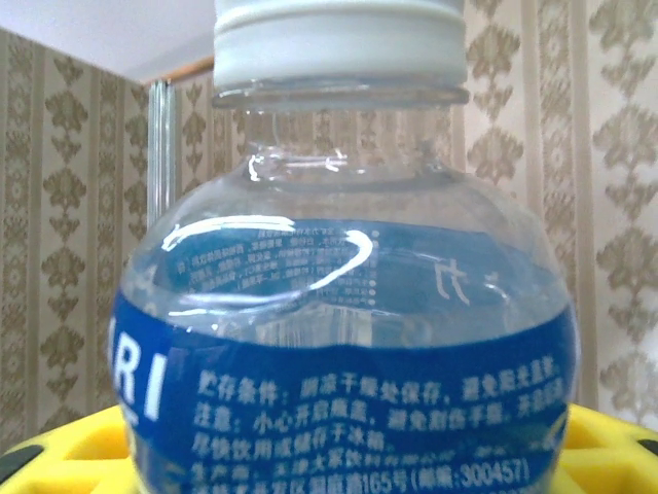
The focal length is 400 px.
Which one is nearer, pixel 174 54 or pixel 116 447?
pixel 116 447

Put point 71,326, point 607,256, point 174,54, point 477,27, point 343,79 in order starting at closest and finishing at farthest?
point 343,79, point 607,256, point 477,27, point 71,326, point 174,54

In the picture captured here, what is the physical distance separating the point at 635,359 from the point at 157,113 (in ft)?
2.900

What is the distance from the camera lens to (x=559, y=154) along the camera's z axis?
18.66 inches

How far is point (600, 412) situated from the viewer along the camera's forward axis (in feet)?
1.468

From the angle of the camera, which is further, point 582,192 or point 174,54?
point 174,54

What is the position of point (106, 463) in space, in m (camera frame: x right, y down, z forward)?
(-0.033, 0.032, 0.059)

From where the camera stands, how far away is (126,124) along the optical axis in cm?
78.0

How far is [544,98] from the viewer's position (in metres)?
0.483

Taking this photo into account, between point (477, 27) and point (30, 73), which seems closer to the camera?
point (477, 27)

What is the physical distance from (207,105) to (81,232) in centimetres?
33.0

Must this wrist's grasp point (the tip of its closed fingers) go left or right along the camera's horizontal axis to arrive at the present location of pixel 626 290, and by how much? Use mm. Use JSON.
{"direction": "right", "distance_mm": 324}

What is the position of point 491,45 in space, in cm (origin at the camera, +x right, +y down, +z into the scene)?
(20.7, -26.0, 51.5)

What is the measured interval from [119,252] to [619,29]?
0.833 m

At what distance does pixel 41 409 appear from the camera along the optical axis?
644mm

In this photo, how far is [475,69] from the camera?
525mm

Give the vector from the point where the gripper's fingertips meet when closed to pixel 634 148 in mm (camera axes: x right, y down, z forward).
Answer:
(332, -143, 343)

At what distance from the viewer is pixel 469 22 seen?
0.529m

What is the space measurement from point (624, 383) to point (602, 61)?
0.362 m

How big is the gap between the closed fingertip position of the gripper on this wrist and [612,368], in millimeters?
479

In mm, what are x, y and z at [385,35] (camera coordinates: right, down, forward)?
(7, -28, 53)

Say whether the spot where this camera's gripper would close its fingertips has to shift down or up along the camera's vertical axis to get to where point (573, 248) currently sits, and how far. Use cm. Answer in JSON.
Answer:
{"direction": "up", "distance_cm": 3.4}

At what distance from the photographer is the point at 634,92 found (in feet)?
1.434

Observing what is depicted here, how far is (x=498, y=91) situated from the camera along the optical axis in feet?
1.675

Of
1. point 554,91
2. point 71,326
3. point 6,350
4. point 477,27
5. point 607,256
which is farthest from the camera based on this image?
point 71,326

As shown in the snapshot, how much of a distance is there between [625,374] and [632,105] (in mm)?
296
